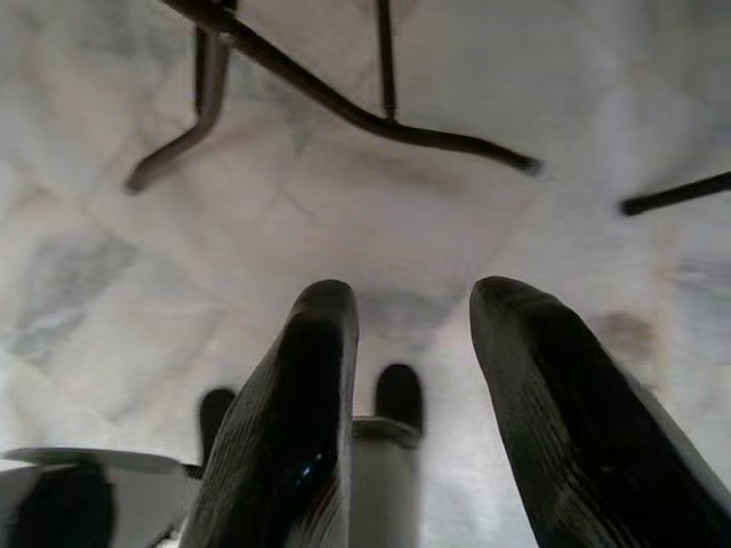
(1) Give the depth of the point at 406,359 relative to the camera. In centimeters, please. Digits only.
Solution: 65.3
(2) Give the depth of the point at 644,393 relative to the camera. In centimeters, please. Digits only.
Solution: 6.4
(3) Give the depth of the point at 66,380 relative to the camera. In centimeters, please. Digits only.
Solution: 72.0
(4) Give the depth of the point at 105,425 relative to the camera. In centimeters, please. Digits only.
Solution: 69.6
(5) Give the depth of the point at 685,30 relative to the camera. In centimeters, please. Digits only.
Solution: 84.3
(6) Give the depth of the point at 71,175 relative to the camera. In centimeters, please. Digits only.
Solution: 82.4
